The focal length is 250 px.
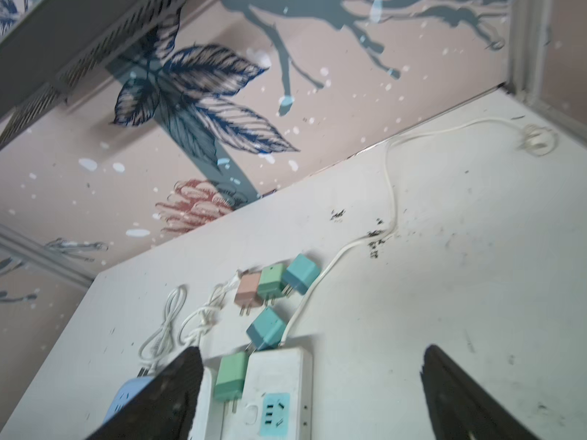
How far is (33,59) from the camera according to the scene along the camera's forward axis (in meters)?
0.296

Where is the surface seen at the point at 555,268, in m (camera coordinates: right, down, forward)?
(0.267, 0.047, 0.231)

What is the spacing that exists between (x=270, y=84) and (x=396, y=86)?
24.1 cm

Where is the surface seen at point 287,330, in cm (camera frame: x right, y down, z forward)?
(-0.7, 14.2, 34.4)

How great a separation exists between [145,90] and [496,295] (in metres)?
0.622

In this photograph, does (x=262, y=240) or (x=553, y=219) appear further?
(x=262, y=240)

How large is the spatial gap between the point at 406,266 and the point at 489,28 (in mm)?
410

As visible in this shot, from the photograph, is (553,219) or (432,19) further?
(432,19)

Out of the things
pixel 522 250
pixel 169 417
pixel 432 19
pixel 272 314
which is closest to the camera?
pixel 169 417

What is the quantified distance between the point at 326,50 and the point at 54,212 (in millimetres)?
752

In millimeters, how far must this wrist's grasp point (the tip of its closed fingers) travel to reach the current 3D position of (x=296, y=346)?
230

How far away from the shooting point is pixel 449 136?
1.338 ft

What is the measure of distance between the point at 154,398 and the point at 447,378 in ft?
0.282

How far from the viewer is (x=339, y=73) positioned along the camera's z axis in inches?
17.65

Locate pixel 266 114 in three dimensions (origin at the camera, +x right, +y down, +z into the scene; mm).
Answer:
(-52, -200, 504)

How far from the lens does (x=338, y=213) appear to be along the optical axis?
1.431 ft

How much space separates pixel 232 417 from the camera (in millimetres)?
322

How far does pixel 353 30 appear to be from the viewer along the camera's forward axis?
40.4cm

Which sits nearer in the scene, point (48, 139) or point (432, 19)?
point (432, 19)

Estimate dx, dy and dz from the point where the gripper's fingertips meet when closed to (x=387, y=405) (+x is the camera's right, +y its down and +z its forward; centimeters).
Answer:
(8.8, 12.5, 14.8)

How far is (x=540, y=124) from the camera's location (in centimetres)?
33.1

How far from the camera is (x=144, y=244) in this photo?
748 millimetres

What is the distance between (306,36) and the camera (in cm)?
41.3

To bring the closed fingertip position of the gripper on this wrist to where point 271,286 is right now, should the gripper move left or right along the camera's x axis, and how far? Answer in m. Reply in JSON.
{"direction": "left", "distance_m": 0.038}

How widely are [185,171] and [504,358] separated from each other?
62.5 cm

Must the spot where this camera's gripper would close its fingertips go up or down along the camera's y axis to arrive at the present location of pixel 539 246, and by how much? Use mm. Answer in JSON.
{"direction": "up", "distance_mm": 21}

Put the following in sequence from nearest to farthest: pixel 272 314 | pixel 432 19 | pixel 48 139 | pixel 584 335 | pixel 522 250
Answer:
1. pixel 584 335
2. pixel 522 250
3. pixel 272 314
4. pixel 432 19
5. pixel 48 139
